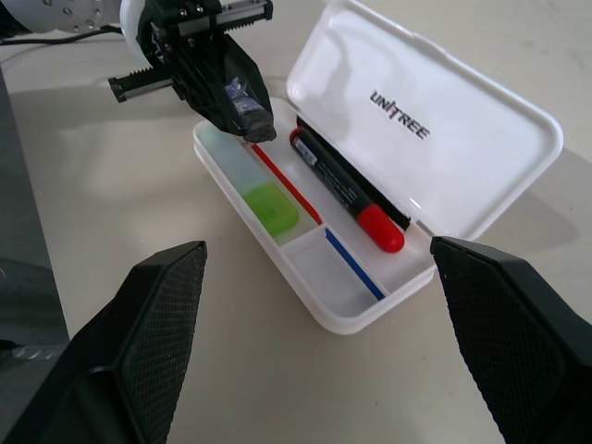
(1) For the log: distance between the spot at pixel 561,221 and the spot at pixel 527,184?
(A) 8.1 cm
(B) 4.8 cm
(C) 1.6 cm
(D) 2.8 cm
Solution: (A)
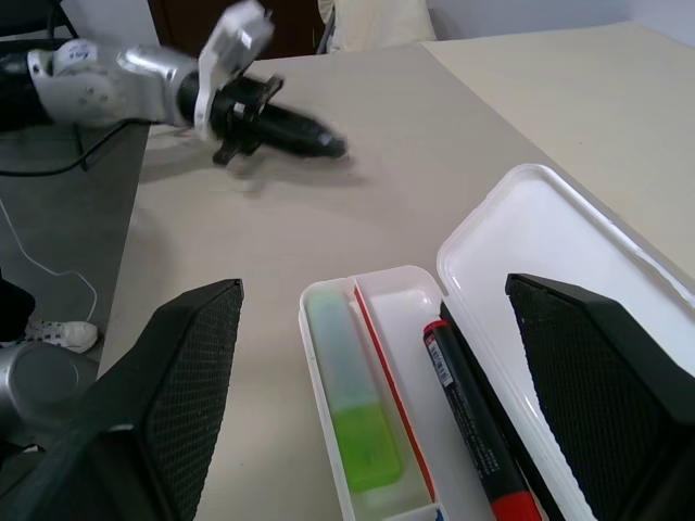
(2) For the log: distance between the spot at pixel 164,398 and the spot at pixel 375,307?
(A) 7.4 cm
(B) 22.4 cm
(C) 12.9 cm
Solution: (B)
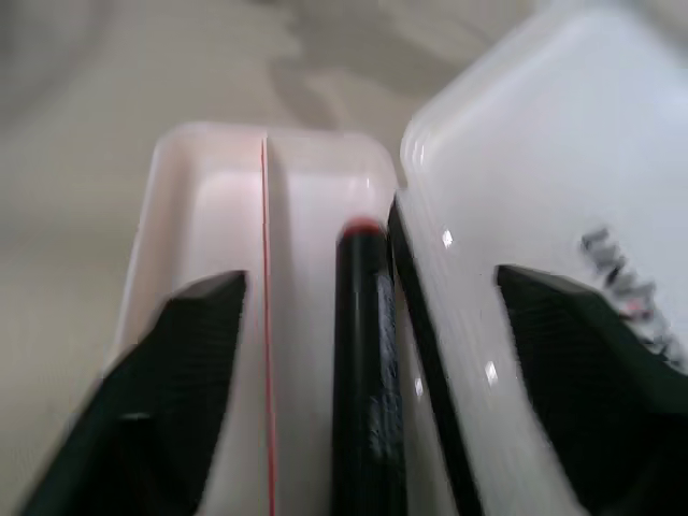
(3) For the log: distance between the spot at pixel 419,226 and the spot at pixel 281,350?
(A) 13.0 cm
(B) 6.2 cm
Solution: (B)
